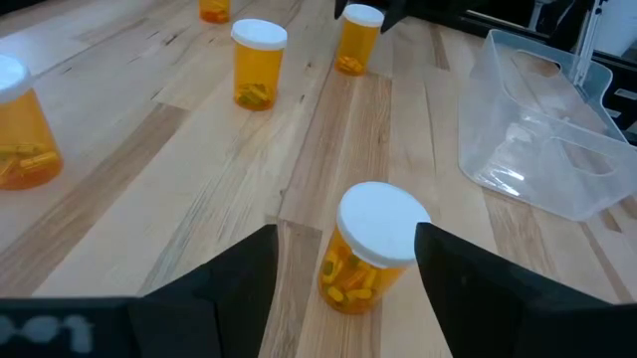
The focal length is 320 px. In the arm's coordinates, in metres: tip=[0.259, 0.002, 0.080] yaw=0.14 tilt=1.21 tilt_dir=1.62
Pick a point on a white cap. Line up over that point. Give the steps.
White cap: pixel (381, 213)
Going straight down, the gripper lands at: (299, 347)
Error right in the image ≈ 0.024 m
Error up in the image ≈ 0.037 m
Image right, in the arm's axes = (cos(yaw), sin(yaw)) = (cos(0.14), sin(0.14)) = (0.990, 0.140)
Image up, in the arm's axes = (-sin(yaw), cos(yaw)) = (-0.140, 0.990)
Move = error right · image right + error up · image up = 0.024 · (0.990, 0.140) + 0.037 · (-0.140, 0.990) = (0.019, 0.040) m
Target = tip + move = (0.259, 0.002) + (0.019, 0.040) = (0.278, 0.042) m
Distance to move = √(0.019² + 0.040²) = 0.044 m
Lined up to begin with (within 0.02 m)? 0.044 ≥ 0.02, so no
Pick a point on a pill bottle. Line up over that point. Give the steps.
Pill bottle: pixel (370, 254)
Going straight down, the gripper lands at: (299, 347)
Error right in the image ≈ 0.018 m
Error up in the image ≈ 0.016 m
Image right, in the arm's axes = (cos(yaw), sin(yaw)) = (cos(0.14), sin(0.14)) = (0.990, 0.140)
Image up, in the arm's axes = (-sin(yaw), cos(yaw)) = (-0.140, 0.990)
Move = error right · image right + error up · image up = 0.018 · (0.990, 0.140) + 0.016 · (-0.140, 0.990) = (0.016, 0.018) m
Target = tip + move = (0.259, 0.002) + (0.016, 0.018) = (0.275, 0.020) m
Distance to move = √(0.016² + 0.018²) = 0.024 m
Lined up to begin with (within 0.02 m)? 0.024 ≥ 0.02, so no
